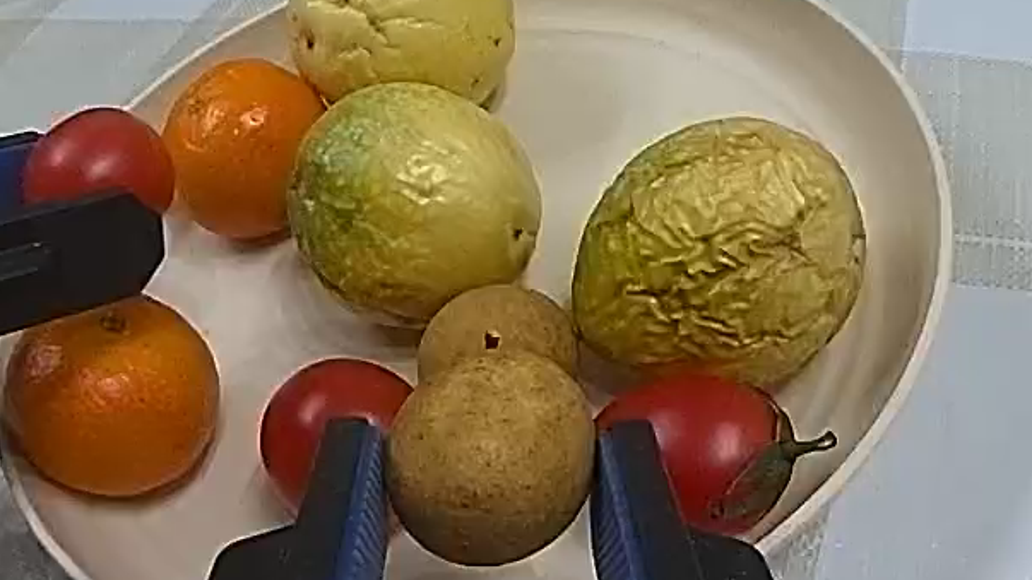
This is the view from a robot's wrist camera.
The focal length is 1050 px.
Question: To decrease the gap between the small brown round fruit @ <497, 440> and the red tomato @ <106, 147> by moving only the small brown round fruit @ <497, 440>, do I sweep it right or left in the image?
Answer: Left

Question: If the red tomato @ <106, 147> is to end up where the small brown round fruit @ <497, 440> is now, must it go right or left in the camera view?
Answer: Right

